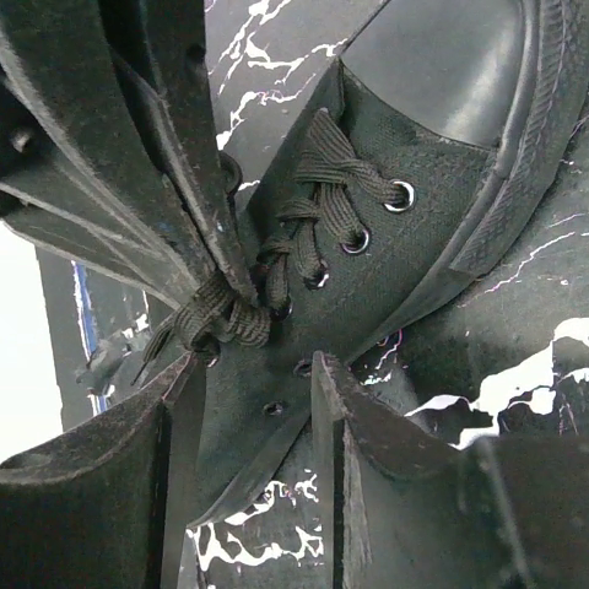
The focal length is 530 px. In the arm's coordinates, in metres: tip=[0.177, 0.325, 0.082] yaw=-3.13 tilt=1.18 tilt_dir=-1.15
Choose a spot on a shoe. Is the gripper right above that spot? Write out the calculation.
Shoe: at (406, 180)
Going straight down, the gripper lands at: (385, 364)
Error right in the picture ≈ 0.039 m
Error up in the picture ≈ 0.049 m
Picture right, in the arm's axes = (cos(yaw), sin(yaw)) = (cos(-3.13), sin(-3.13)) = (-1.000, -0.012)
Picture up, in the arm's axes = (-sin(yaw), cos(yaw)) = (0.012, -1.000)
Move = error right * picture right + error up * picture up = 0.039 * (-1.000, -0.012) + 0.049 * (0.012, -1.000) = (-0.038, -0.049) m
Goal = tip + move = (0.177, 0.325) + (-0.038, -0.049) = (0.139, 0.276) m
Distance to move = sqrt((-0.038)^2 + (-0.049)^2) = 0.062 m
Lined up (within 0.02 m)? 0.062 >= 0.02, so no
